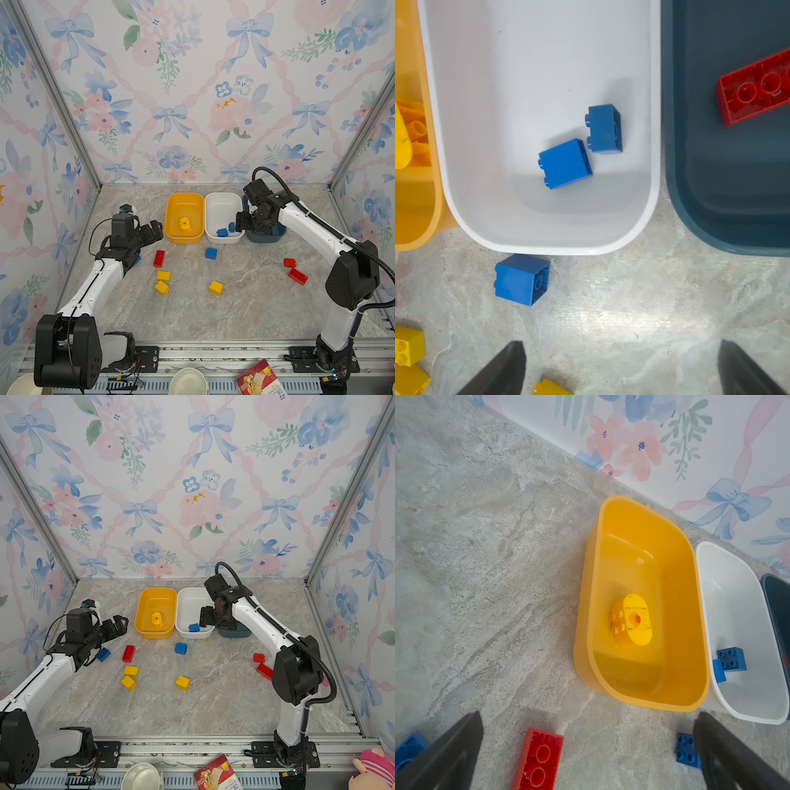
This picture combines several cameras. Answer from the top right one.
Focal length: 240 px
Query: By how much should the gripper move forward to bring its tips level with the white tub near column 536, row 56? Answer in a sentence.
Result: Measured along the approach axis, the fingertips are short of the white tub near column 536, row 56 by 0.195 m.
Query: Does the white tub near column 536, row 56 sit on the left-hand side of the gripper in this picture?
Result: yes
